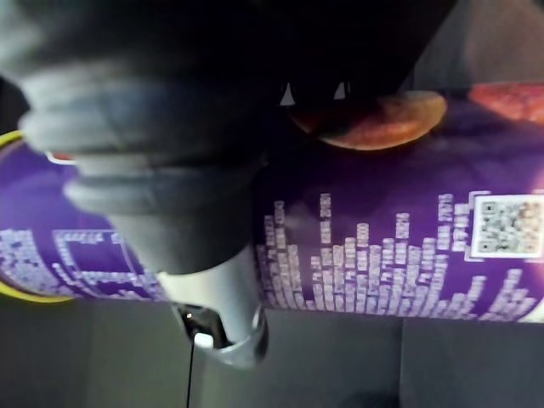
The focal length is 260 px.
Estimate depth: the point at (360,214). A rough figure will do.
3 inches, roughly.
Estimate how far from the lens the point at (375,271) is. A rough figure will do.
Approximately 3 inches.
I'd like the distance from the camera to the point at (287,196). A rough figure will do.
About 3 inches from the camera.
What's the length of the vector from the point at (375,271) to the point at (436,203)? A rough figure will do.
It's about 1 inch.
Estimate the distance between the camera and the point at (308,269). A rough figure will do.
Depth: 3 inches.
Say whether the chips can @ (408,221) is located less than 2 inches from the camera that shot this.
No.
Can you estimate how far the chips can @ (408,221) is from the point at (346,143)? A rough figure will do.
Close to 1 inch.
